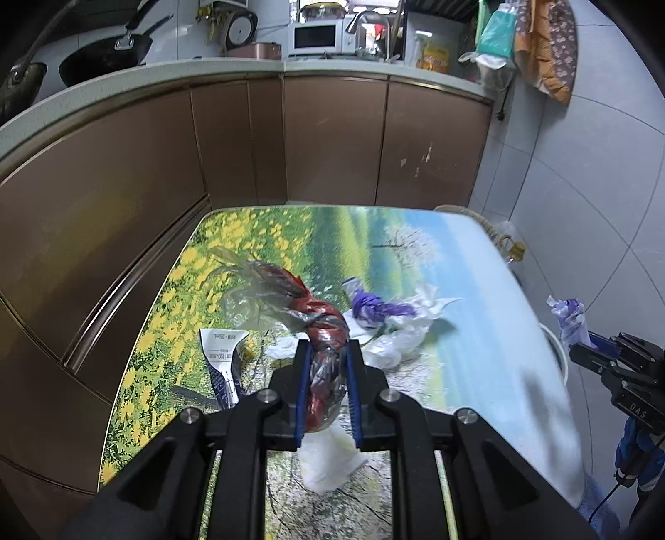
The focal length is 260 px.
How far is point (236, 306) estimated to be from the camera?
0.491ft

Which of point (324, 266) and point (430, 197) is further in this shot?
point (430, 197)

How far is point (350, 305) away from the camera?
12.50 inches

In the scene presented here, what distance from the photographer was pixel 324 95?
2.853 ft

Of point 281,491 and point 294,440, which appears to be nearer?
point 294,440

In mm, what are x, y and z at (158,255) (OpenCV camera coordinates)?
(-383, -54, 479)

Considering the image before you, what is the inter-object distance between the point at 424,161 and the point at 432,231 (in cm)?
72.6

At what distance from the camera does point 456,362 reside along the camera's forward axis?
0.855ft

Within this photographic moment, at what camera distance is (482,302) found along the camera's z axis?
0.33m

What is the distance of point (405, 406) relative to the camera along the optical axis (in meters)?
0.07

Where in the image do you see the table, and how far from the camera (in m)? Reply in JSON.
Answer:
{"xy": [477, 332], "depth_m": 0.288}

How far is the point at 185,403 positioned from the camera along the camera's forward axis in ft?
0.71

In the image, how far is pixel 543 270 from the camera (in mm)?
622

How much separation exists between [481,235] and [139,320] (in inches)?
29.10

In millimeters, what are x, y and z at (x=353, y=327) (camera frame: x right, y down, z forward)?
(27, 55, 288)

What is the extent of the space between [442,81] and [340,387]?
1114 millimetres

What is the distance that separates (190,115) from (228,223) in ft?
1.06

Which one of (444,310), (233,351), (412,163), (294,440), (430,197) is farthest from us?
(430,197)
